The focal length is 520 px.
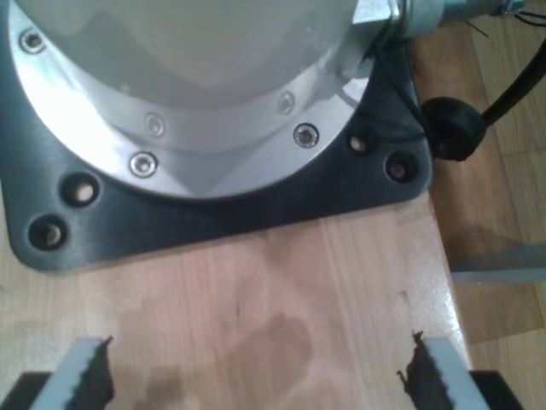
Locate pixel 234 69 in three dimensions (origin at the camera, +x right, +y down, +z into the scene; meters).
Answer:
(-0.006, -0.022, 0.083)

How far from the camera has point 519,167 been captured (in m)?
1.11

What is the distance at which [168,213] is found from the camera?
0.536 feet

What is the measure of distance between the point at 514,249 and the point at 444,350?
1.07m

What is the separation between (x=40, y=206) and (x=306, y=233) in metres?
0.09

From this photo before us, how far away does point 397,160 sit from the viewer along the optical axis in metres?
0.19

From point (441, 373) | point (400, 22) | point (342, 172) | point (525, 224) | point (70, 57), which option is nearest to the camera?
point (70, 57)

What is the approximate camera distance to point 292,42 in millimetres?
80

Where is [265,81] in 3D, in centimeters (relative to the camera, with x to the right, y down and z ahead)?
(-0.1, -2.2, 9.1)

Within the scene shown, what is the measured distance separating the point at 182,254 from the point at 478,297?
97.1 cm

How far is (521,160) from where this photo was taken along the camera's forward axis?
3.664 feet

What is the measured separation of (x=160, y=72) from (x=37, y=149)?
0.11m

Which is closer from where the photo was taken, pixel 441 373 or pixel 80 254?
pixel 441 373

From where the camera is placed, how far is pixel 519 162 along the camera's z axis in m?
1.12

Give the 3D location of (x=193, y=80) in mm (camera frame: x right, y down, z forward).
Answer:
(-13, -21, 86)

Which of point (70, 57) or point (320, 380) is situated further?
point (320, 380)

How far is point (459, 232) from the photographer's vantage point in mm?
1080

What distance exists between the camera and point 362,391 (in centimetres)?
18.3

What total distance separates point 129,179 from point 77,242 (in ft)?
0.10

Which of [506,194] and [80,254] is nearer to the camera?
[80,254]

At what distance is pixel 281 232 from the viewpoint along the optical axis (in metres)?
0.19

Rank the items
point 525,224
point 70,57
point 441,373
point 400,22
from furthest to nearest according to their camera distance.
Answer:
point 525,224 > point 400,22 > point 441,373 > point 70,57

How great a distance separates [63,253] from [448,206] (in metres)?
1.01
